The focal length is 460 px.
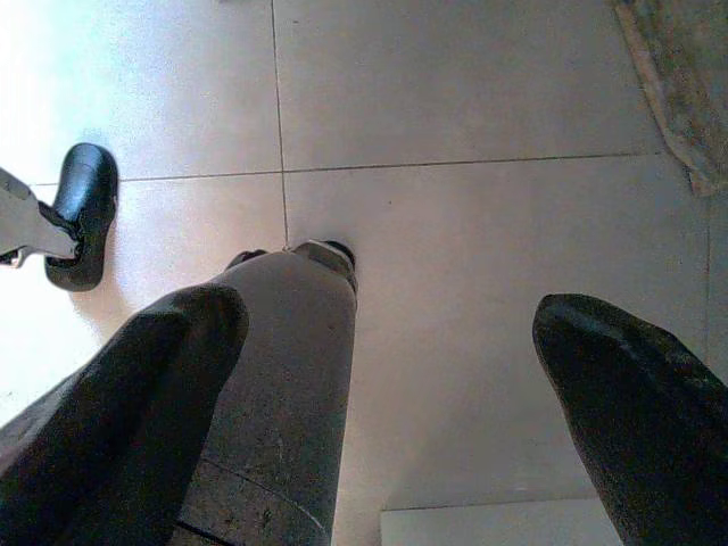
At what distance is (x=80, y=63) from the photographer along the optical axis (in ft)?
1.880

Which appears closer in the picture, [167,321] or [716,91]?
[167,321]

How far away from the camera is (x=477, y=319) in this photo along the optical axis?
62.5cm

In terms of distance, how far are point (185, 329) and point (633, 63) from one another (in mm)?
698

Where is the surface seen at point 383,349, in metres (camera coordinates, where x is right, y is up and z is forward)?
(0.029, -0.110, 0.629)

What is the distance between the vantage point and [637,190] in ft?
2.017

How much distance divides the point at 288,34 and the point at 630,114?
45.4cm

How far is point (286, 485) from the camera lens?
0.324 ft

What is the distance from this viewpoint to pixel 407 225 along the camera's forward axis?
605 mm

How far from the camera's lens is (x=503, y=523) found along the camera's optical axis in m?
0.614

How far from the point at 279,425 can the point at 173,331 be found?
46mm

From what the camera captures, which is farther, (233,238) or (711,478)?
(233,238)

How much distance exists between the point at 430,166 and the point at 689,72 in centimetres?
35.8

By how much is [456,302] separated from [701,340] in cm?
36.0

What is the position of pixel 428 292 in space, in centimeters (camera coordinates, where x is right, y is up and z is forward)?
(8.8, -3.2, 61.9)

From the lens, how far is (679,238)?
2.060 feet

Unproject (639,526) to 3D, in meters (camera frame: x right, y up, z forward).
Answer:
(0.043, -0.040, 0.071)

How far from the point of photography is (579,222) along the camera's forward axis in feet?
2.018

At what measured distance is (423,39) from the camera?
0.570 m

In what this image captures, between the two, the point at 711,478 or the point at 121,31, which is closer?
the point at 711,478

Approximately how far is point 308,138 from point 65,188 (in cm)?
31.0
